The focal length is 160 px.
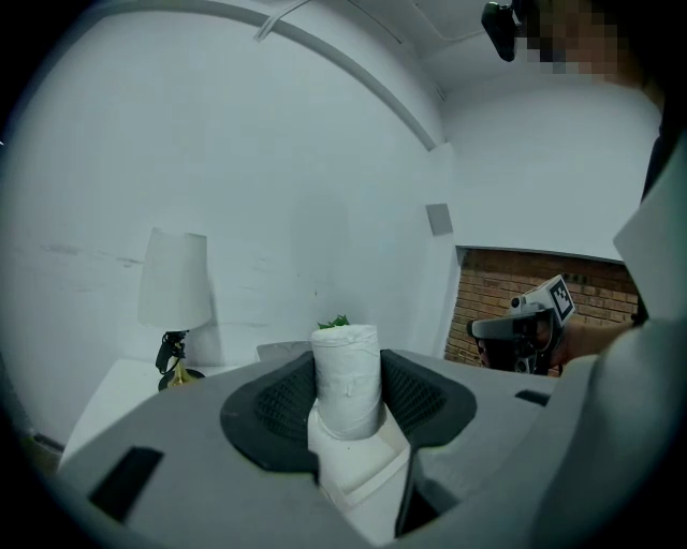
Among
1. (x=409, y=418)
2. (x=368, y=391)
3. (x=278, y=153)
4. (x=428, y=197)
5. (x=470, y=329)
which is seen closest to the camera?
(x=409, y=418)

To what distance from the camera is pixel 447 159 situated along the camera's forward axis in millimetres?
871

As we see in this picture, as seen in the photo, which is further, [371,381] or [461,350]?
[461,350]

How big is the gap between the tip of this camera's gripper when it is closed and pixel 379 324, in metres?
0.754

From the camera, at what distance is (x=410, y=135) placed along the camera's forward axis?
0.813 meters

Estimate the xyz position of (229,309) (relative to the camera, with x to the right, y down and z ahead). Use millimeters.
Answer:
(-336, 104, 407)

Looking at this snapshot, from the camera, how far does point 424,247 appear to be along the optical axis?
3.292ft

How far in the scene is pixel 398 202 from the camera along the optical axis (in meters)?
0.793

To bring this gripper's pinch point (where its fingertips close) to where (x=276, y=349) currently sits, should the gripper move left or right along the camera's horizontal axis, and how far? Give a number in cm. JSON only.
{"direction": "left", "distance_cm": 21.8}

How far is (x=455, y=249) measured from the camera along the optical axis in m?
0.992

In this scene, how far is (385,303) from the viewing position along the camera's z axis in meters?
0.823

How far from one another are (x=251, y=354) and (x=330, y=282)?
0.371m

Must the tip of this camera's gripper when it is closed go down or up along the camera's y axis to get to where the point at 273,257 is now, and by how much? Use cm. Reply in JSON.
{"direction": "up", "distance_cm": 10.2}

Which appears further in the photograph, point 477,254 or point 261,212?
point 477,254

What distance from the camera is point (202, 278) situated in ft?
0.864

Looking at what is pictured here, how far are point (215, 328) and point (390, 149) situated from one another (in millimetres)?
1072

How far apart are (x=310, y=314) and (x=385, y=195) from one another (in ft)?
2.097

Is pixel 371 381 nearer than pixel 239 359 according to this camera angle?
Yes

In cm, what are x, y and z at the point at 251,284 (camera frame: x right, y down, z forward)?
(-27.6, 3.2, 44.1)

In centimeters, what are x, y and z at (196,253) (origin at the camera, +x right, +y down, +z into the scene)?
(-28.3, -3.9, 24.6)

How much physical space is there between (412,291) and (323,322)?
631 millimetres

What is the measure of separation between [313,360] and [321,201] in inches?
21.60

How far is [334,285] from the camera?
2.030 feet

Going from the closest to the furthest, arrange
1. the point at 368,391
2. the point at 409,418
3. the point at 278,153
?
the point at 409,418
the point at 368,391
the point at 278,153

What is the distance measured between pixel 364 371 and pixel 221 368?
1.812ft

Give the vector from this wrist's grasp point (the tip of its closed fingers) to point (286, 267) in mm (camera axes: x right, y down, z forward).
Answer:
(-196, -73, 389)

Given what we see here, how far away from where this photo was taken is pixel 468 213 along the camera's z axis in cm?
89.7
